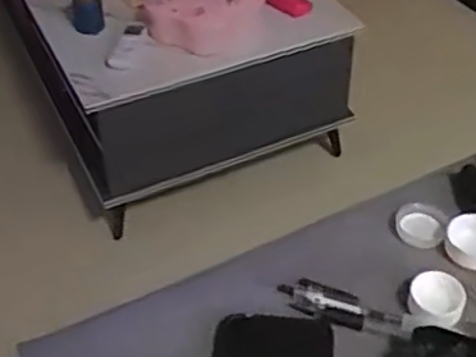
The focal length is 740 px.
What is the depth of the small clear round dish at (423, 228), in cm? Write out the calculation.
Endpoints: (393, 224), (446, 224)
True size ≈ 4.3 cm
Apparent size = 446 - 393 = 53 px
Depth = focal length * true size / apparent size = 740 * 4.3 / 53 = 60.0 cm
